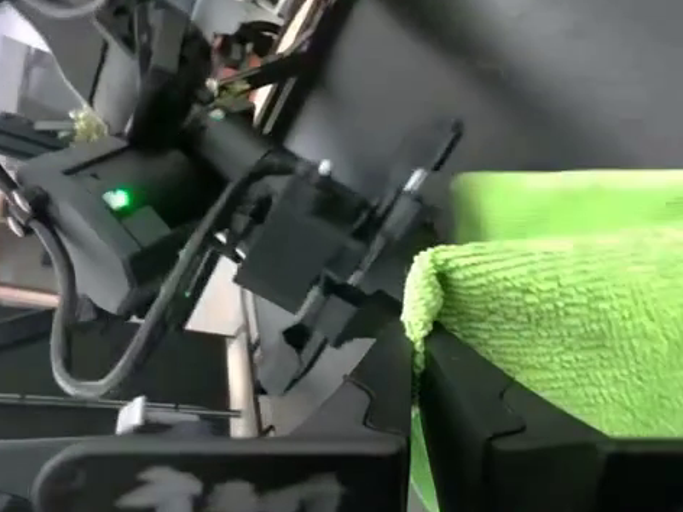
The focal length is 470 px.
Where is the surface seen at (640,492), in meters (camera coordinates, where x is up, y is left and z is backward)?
(-0.018, -0.023, -0.034)

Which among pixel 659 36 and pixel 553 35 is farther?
pixel 553 35

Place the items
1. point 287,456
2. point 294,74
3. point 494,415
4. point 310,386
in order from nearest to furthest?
point 287,456, point 494,415, point 310,386, point 294,74

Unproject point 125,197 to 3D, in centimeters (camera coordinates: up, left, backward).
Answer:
(2.8, 10.2, -22.7)

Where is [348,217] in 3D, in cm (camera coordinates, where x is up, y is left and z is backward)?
(1.9, -0.4, -24.0)

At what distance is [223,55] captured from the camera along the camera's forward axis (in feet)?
8.437

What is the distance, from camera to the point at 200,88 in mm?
276

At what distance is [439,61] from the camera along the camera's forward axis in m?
0.363

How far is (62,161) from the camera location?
0.760 feet

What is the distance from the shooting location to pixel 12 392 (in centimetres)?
223.8

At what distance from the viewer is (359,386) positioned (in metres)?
0.071

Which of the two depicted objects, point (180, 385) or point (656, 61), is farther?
point (180, 385)

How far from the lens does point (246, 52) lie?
8.513 feet

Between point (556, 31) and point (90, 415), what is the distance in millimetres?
2606

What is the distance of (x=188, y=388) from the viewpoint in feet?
8.822

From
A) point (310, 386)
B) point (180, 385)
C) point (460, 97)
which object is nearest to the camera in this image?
point (460, 97)

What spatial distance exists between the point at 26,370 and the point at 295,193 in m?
2.621

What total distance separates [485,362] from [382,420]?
0.028 meters

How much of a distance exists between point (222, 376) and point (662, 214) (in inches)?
113.80

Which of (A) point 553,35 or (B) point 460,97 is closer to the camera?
(A) point 553,35

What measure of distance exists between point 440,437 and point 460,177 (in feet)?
0.817

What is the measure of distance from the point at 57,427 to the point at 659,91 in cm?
263.9

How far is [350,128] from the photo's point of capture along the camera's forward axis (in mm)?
463
